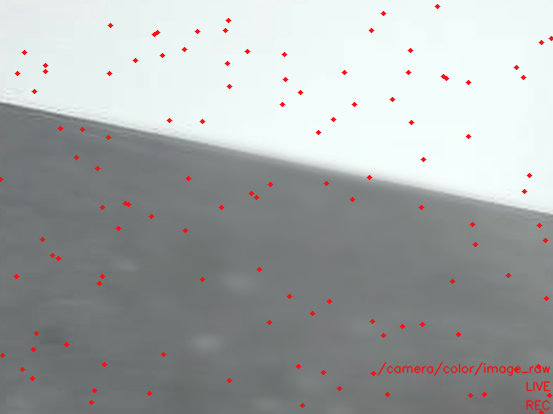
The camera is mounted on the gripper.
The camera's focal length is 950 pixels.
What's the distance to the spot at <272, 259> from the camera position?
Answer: approx. 62.7 cm
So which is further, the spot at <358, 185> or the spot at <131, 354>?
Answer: the spot at <358, 185>
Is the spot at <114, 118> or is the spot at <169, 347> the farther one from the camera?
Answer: the spot at <114, 118>
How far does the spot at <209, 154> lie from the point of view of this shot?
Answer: approx. 75.2 cm
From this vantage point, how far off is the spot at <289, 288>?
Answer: approx. 59.8 cm
